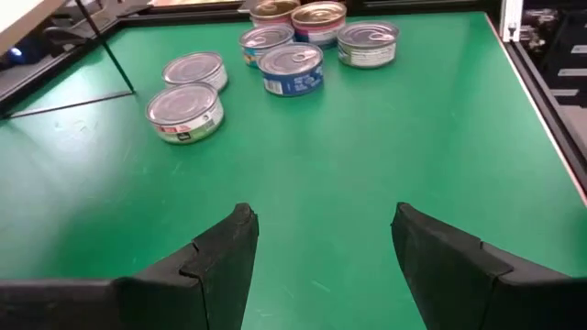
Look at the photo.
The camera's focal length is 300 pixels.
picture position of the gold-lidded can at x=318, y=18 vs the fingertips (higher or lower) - Higher.
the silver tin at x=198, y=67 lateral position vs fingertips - Left by 146mm.
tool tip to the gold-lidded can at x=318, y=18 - 424mm.
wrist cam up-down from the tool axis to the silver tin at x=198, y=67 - Up by 47mm.
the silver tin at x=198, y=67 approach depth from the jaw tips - 332mm.
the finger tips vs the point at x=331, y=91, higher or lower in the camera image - Lower.
